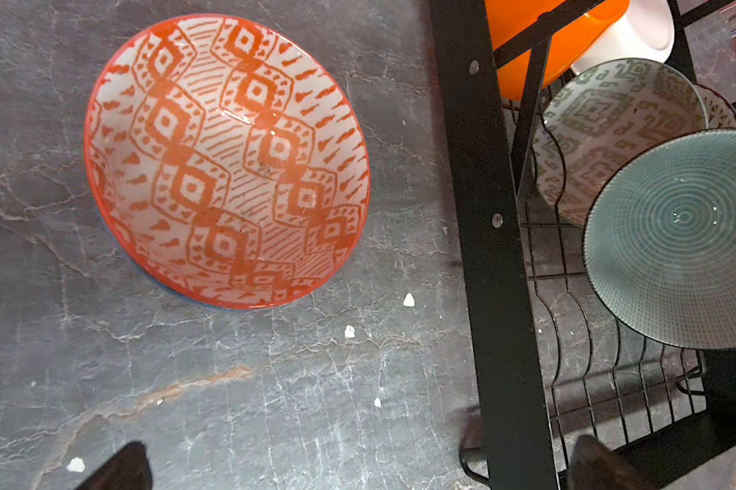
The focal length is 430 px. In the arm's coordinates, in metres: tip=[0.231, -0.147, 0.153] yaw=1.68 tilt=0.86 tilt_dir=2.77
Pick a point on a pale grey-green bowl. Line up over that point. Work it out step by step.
Pale grey-green bowl: pixel (701, 238)
Where the gripper would land: (221, 398)
Gap right in the picture ≈ 0.244 m
Gap up in the picture ≈ 0.080 m
Picture right, in the arm's axes = (cos(yaw), sin(yaw)) = (cos(1.68), sin(1.68)) = (-0.109, 0.994)
Picture up, in the arm's axes = (-sin(yaw), cos(yaw)) = (-0.994, -0.109)
Move = gap right × picture right + gap up × picture up = 0.244 × (-0.109, 0.994) + 0.080 × (-0.994, -0.109) = (-0.106, 0.234) m
Goal = tip + move = (0.231, -0.147) + (-0.106, 0.234) = (0.125, 0.087) m
Distance to move = √((-0.106)² + 0.234²) = 0.257 m
Lined up to begin with (within 0.02 m)? 0.257 ≥ 0.02, so no
